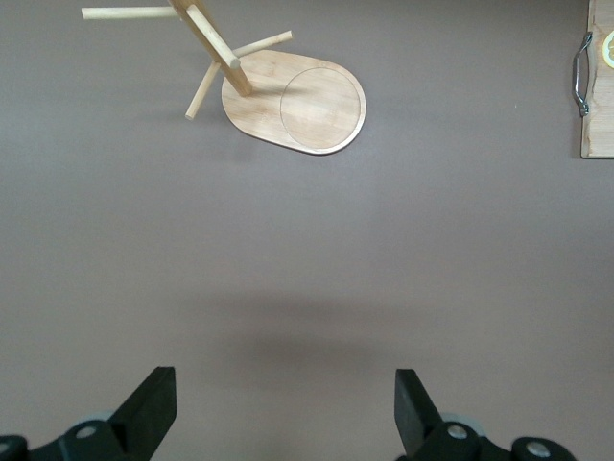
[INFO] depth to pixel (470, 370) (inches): 22.6
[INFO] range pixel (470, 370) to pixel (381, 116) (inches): 16.3
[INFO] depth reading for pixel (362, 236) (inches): 22.4
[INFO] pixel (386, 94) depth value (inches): 21.9
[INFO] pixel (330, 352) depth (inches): 22.9
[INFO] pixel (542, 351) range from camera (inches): 22.4
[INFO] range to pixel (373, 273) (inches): 22.5
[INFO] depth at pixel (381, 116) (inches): 22.0
